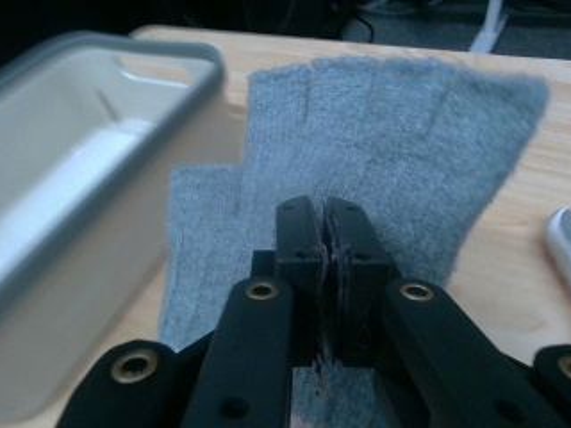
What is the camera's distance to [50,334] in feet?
0.662

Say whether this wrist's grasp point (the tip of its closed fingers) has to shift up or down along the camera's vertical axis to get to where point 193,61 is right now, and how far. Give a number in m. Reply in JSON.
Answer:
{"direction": "up", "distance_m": 0.122}

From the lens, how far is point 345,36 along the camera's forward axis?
160.1 centimetres

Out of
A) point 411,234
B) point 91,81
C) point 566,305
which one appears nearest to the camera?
point 411,234

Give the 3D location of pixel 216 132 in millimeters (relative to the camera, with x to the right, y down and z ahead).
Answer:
(-49, -58, 277)

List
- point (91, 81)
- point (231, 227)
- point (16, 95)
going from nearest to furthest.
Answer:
1. point (231, 227)
2. point (16, 95)
3. point (91, 81)

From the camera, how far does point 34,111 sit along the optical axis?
332 millimetres

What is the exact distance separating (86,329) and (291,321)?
0.668 ft

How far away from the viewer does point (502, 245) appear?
0.234m

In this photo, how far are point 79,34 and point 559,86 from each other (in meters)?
0.407

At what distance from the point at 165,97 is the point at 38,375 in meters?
0.233

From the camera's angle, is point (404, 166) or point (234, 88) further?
point (234, 88)

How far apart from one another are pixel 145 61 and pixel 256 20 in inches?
45.00

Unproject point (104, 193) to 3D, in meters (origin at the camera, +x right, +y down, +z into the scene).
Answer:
(-0.096, -0.011, 0.202)

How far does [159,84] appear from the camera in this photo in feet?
1.073

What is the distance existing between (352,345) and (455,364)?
2.8cm

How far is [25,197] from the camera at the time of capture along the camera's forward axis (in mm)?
343

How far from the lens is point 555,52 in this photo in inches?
50.87

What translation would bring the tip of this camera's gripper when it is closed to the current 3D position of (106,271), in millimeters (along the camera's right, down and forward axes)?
(-112, 26, 111)

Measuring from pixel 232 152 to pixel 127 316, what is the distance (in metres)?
0.142

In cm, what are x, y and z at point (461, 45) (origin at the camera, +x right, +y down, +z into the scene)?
(64.2, -61.7, 142.5)

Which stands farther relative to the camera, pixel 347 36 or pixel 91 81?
pixel 347 36

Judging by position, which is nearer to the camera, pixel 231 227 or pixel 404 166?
pixel 404 166

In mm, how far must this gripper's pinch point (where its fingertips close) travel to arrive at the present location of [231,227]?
42

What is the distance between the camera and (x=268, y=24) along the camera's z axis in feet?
4.445

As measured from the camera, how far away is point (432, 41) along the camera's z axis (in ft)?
4.823

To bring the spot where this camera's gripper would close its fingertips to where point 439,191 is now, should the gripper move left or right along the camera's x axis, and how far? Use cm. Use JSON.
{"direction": "right", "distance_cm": 3.8}
